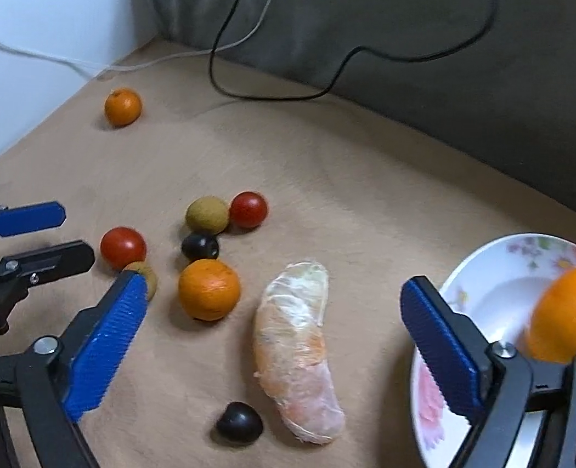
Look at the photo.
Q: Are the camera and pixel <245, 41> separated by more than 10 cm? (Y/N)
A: Y.
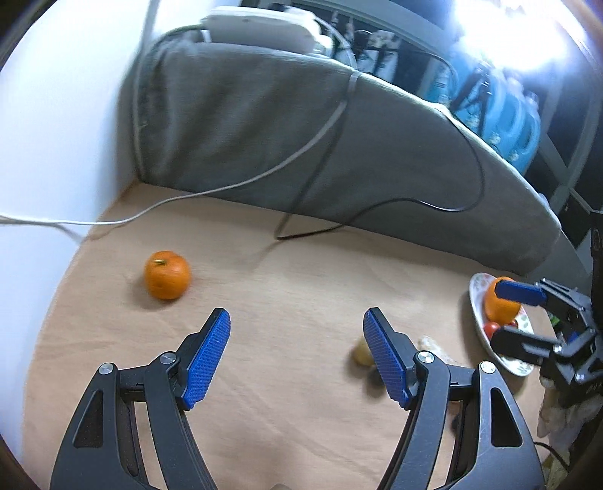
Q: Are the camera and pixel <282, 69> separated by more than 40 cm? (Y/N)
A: N.
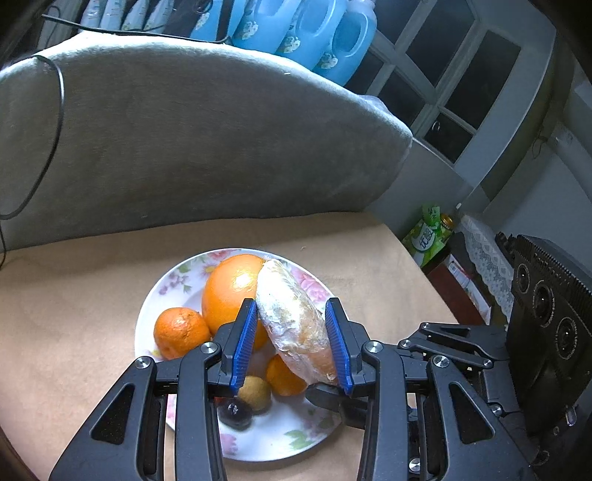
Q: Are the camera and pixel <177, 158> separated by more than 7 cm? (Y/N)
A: Y.
